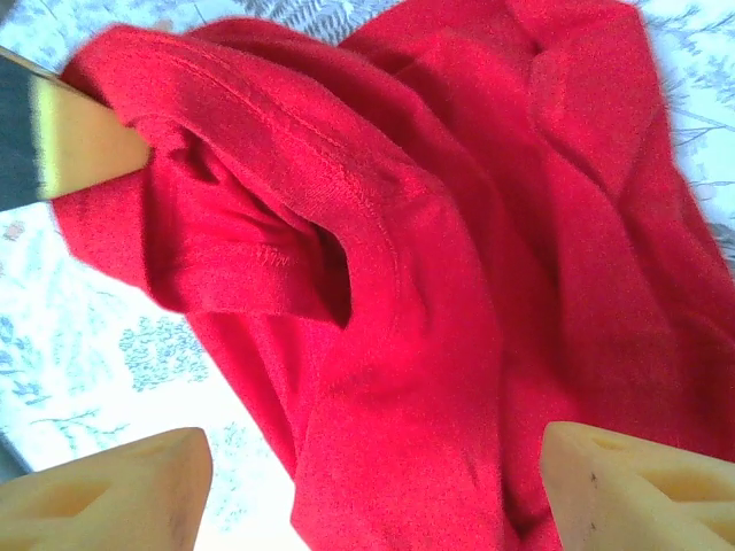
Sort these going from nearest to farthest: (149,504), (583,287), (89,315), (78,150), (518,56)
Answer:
(149,504)
(78,150)
(583,287)
(518,56)
(89,315)

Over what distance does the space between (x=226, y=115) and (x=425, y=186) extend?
0.071 meters

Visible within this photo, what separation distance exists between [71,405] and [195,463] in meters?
0.279

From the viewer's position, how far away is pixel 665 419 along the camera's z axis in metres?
0.174

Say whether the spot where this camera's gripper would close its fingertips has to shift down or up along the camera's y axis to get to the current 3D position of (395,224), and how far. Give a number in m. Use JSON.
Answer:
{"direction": "up", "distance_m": 0.054}

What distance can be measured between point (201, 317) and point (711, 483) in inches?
7.13

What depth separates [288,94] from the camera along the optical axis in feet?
0.479

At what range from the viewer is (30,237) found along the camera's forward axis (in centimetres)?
34.9

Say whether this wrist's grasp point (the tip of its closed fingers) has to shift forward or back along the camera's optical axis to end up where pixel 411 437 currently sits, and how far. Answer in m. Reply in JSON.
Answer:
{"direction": "forward", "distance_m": 0.068}

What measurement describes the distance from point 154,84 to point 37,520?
0.392ft

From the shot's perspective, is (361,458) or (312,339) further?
(312,339)

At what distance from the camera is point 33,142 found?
12.8 centimetres

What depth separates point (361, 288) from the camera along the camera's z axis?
0.571ft

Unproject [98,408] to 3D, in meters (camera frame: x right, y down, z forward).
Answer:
(-0.182, 0.089, 0.297)

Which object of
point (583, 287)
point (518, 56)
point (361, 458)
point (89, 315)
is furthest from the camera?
point (89, 315)

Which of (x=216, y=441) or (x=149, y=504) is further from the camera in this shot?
(x=216, y=441)

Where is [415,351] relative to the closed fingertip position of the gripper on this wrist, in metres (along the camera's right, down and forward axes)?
(0.016, -0.006, 0.079)

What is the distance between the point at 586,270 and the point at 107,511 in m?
0.189

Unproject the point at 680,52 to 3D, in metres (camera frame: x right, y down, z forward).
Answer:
(0.176, -0.127, 0.252)

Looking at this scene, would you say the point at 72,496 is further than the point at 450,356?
No

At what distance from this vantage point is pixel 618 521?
67 millimetres

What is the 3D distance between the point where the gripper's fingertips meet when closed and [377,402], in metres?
0.077

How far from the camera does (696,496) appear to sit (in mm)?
70

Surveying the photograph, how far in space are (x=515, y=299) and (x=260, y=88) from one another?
5.40 inches

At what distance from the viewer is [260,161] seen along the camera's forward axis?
0.476 feet

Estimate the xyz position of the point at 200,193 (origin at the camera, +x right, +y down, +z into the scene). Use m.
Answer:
(-0.060, -0.029, 0.158)

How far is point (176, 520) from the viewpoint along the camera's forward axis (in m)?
0.079
